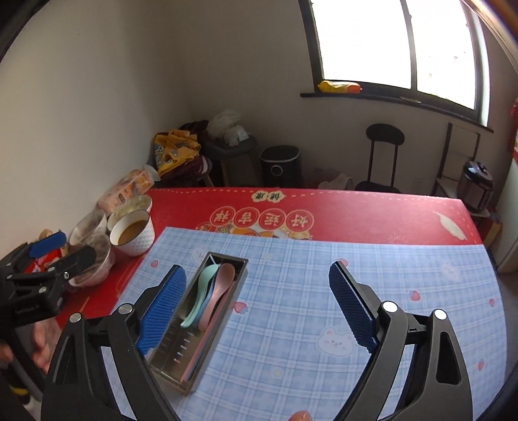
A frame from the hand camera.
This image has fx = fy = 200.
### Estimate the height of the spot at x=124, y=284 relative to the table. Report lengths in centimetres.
0.0 centimeters

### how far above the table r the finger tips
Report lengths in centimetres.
24.1 centimeters

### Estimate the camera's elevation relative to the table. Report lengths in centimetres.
35.1 centimeters

